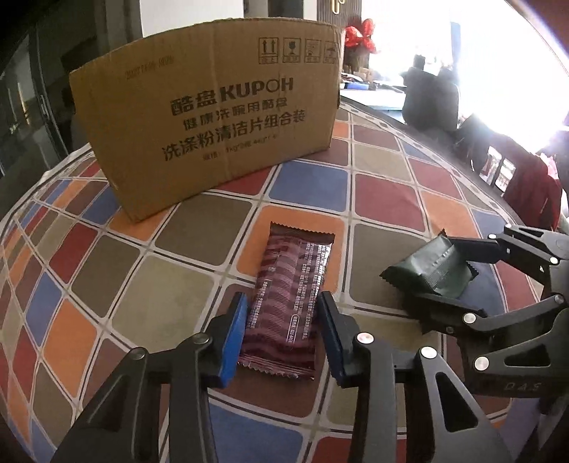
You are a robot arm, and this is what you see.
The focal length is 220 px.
Q: What is the Euclidean distance between the maroon striped snack bar @ [295, 281] and the large brown cardboard box @ [213, 117] (centimetres)? Return JSON.
A: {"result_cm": 13.5}
Q: What is the Euclidean distance between the surface at [185, 228] and the surface at [346, 251] (centimetres)? Return JSON.
A: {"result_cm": 12.8}
Q: What is the Euclidean distance between the surface at [161, 234] and the surface at [439, 239] (centimetres)? Return JSON.
A: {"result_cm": 22.3}
Q: What is the Euclidean distance between the surface at [452, 170] and the surface at [252, 55] (centimetres)? Return JSON.
A: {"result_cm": 29.9}
